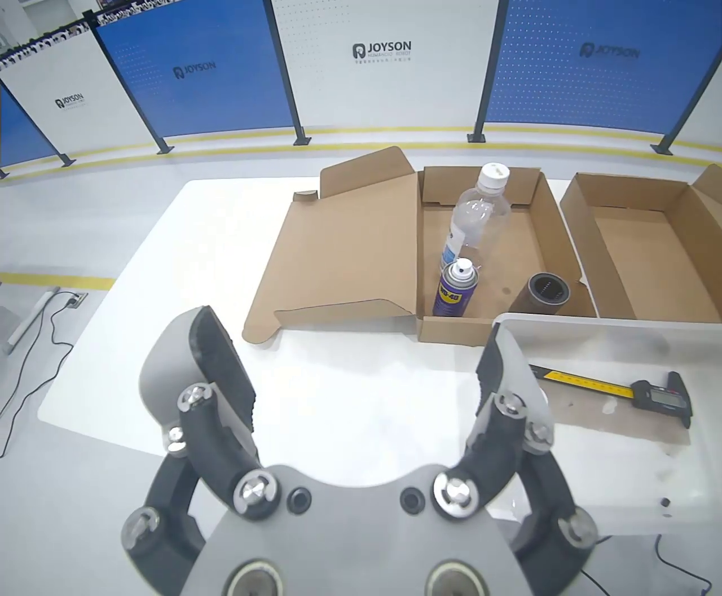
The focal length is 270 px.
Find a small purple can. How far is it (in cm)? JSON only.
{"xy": [459, 278], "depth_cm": 31.6}
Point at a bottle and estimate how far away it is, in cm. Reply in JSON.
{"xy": [480, 216], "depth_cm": 31.4}
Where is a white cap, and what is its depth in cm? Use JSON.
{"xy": [494, 174], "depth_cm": 28.1}
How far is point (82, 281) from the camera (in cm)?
174.3
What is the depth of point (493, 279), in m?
0.428
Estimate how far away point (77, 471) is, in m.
1.078
